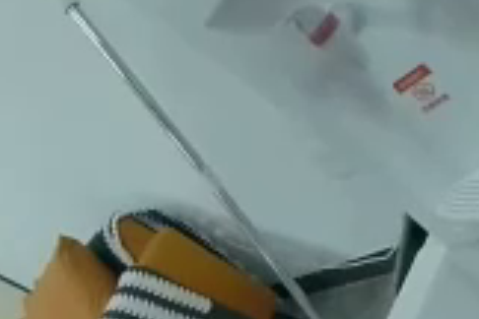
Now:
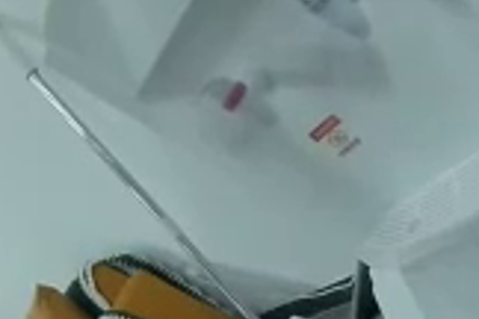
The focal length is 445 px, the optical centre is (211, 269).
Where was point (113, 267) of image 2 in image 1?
[140, 222]
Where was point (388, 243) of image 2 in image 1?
[460, 213]
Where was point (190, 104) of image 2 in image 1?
[267, 37]
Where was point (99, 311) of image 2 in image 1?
[122, 266]
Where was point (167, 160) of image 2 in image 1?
[208, 112]
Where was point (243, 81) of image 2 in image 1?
[335, 13]
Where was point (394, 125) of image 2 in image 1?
out of view
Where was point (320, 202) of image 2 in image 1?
[394, 162]
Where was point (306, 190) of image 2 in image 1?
[380, 147]
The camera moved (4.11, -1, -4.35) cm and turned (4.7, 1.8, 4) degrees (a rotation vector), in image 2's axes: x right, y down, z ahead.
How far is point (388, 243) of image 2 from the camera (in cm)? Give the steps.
Same point in image 1: (460, 213)
Lens distortion: too large to triangulate
Depth ≈ 45.5 cm
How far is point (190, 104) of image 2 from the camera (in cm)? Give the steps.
Same point in image 1: (267, 37)
Lens distortion: too large to triangulate
Depth ≈ 39.6 cm
